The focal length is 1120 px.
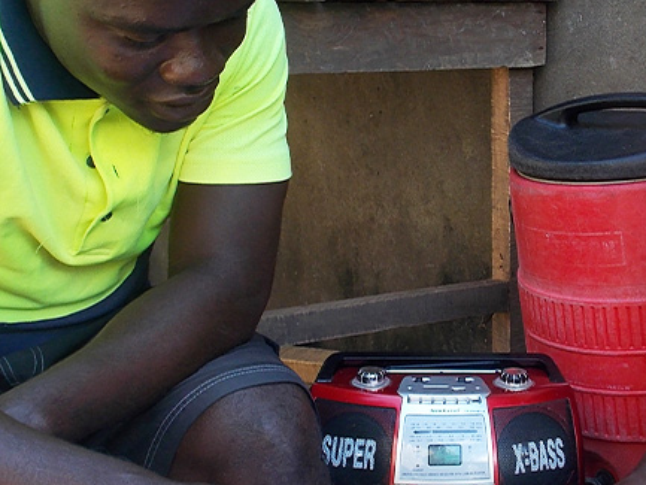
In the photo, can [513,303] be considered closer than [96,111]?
No

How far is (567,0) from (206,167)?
5.07 feet

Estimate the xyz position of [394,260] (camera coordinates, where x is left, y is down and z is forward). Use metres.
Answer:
(-0.26, 0.06, 4.05)

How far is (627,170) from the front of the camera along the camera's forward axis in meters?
1.89

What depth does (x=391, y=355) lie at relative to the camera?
6.22 feet

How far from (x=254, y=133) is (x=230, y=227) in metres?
0.14

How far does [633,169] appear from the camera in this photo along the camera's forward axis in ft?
6.18

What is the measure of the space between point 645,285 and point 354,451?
606mm

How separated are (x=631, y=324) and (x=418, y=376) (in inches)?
16.6

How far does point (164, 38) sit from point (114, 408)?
49 cm

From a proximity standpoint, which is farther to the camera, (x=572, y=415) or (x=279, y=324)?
(x=279, y=324)

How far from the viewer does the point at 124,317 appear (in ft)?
5.25

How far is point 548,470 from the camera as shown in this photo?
66.1 inches

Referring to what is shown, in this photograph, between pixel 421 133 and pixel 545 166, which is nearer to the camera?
pixel 545 166

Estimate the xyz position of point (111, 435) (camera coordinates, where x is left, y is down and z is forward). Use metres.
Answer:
(0.29, 0.27, 1.63)

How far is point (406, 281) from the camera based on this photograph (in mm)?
3981

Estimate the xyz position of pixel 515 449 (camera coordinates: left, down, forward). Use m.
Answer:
(-0.29, 0.31, 1.66)

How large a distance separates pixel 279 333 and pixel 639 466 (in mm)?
1645

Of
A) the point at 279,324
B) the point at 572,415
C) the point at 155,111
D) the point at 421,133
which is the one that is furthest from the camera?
the point at 421,133

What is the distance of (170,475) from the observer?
1.57m

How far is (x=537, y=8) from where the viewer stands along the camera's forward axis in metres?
2.93

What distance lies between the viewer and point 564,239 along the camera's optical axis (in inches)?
78.1

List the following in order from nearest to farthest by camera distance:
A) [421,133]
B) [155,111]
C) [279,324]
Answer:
[155,111] < [279,324] < [421,133]
